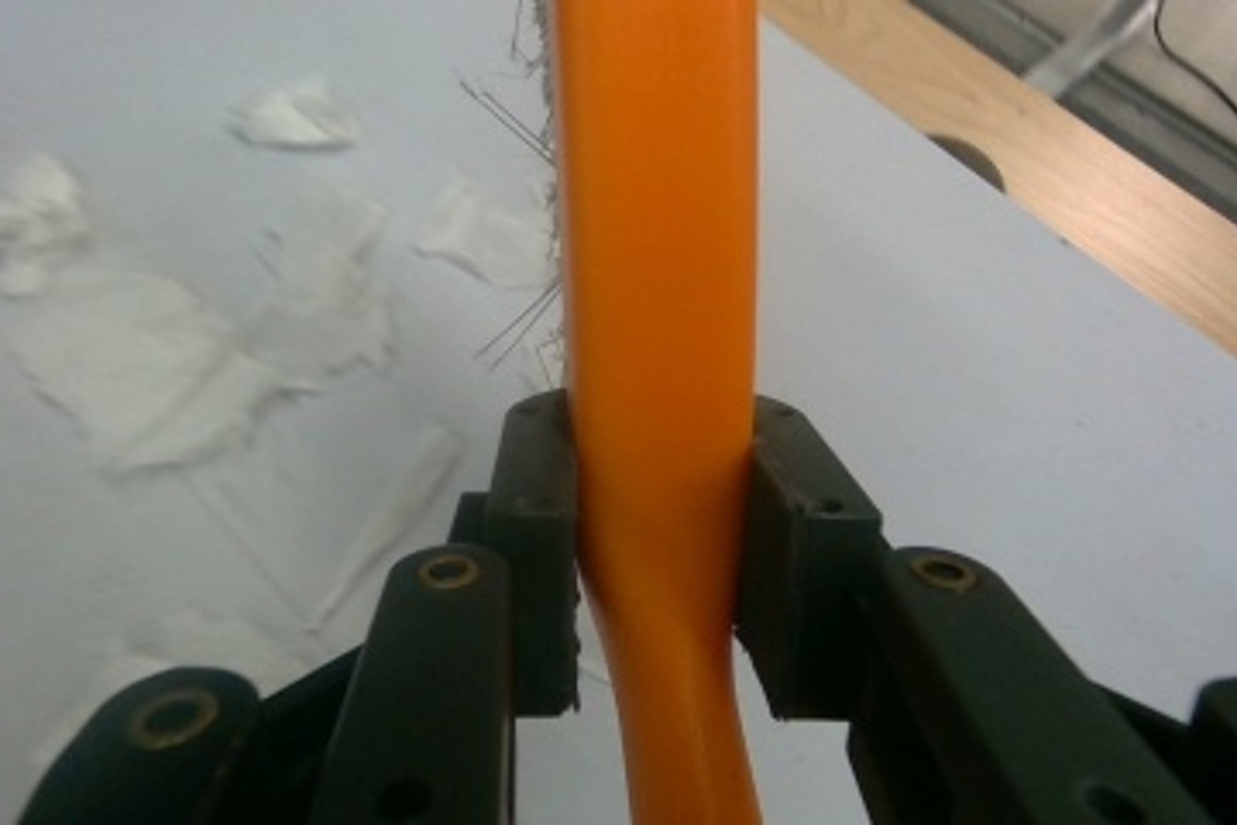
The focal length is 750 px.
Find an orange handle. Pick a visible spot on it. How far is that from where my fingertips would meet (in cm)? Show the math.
Where the fingertips would meet: at (642, 455), depth ≈ 11.2 cm
Orange handle: at (651, 56), depth ≈ 7.7 cm
Ahead = object depth - fingertip depth = 7.7 - 11.2 = -3.5 cm
Right of the fingertips ≈ -0.2 cm
Down from the fingertips ≈ -4.3 cm
Total distance = √(ahead² + right² + down²) = √((-3.5)² + (-0.2)² + (-4.3)²) = 5.5 cm
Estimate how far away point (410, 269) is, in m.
0.251
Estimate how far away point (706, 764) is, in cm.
9.2
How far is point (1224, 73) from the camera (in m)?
1.301
